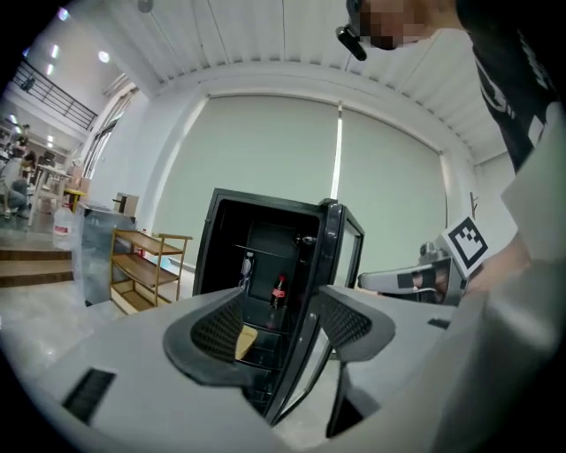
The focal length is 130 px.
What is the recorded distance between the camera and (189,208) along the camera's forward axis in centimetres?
114.5

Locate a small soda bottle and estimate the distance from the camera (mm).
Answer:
(278, 289), 582 mm

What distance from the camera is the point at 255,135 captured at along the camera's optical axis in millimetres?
1219

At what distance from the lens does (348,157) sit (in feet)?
3.86

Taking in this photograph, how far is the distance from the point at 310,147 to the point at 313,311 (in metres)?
1.35

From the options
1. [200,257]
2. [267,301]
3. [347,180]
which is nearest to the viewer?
[200,257]

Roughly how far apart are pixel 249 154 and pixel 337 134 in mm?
954

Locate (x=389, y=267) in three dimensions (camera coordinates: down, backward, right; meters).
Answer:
(0.418, -1.056, 1.042)

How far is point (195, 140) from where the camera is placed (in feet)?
4.06

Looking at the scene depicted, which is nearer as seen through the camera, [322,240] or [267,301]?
[322,240]

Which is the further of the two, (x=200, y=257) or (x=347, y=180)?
(x=347, y=180)

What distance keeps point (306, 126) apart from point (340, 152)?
456mm

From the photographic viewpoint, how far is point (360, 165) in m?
1.17

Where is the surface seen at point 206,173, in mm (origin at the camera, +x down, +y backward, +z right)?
(-509, -1182, -756)

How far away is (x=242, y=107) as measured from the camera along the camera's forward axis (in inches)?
50.34

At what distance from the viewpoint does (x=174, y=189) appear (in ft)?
3.84

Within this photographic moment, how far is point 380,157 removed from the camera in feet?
3.86

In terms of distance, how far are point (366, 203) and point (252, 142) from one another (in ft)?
4.14
